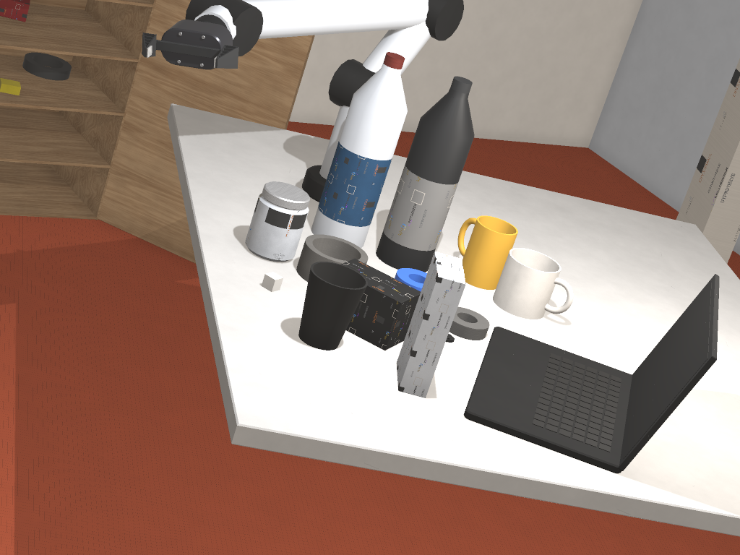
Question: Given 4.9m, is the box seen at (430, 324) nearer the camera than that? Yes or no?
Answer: yes

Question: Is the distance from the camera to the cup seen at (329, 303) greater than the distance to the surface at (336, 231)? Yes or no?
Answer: no

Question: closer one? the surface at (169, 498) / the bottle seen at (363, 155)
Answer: bottle seen at (363, 155)

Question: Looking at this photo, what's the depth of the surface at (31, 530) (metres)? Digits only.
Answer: 3.13

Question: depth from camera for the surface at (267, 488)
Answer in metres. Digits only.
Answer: 3.50

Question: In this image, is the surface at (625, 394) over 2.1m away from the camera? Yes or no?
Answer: yes

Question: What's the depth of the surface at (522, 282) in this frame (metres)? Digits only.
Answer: 2.88

